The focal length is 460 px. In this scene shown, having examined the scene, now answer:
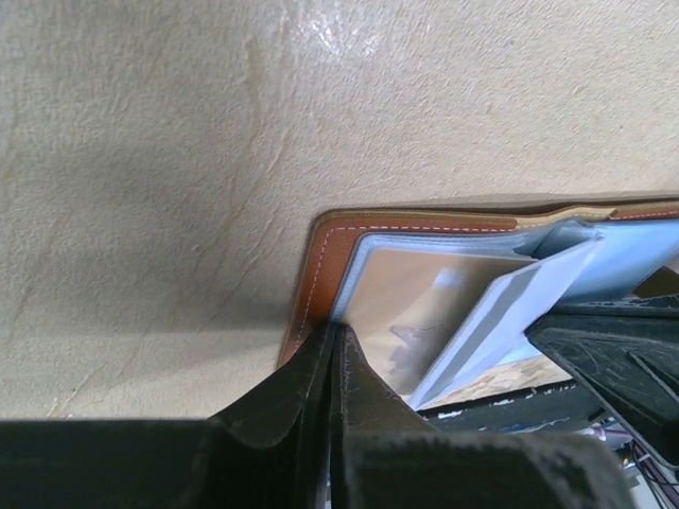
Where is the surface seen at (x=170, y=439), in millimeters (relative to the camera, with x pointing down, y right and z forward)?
(13, -12, 32)

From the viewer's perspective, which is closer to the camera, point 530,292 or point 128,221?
point 128,221

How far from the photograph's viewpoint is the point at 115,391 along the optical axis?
0.144 meters

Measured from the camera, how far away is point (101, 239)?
97mm

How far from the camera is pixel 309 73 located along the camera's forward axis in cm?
8.3

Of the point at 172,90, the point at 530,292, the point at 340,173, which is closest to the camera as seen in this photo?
the point at 172,90

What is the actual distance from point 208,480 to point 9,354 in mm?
111

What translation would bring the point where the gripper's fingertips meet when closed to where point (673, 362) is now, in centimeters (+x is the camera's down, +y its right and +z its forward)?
(1.4, 12.5, 1.3)

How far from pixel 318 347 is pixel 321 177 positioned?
4.5 centimetres

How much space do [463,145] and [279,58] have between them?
5.0 centimetres

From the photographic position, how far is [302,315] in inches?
5.45

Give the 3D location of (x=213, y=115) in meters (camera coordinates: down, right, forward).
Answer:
(-0.025, -0.023, 0.083)

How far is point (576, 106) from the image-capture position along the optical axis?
11.0cm

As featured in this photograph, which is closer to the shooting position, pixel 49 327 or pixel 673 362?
pixel 49 327

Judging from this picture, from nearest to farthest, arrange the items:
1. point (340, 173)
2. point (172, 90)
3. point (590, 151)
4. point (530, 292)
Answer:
point (172, 90) → point (340, 173) → point (590, 151) → point (530, 292)

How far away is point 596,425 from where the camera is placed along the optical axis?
1.419 feet

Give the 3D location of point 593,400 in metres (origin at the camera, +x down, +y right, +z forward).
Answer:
(0.123, 0.214, 0.371)

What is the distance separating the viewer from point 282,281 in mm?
127

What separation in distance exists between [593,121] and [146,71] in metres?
0.106

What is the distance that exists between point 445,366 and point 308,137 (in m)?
0.120

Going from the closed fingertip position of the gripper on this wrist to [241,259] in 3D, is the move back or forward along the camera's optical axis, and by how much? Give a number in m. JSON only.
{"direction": "back", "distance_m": 0.033}

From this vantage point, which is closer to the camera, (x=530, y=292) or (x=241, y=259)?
(x=241, y=259)

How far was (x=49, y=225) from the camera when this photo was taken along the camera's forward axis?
91 millimetres

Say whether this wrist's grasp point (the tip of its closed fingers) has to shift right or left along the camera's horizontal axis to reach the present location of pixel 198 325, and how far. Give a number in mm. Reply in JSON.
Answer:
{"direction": "left", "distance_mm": 38}

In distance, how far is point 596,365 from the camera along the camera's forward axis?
0.174 m

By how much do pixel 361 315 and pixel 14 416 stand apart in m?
0.107

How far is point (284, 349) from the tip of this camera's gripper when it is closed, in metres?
0.018
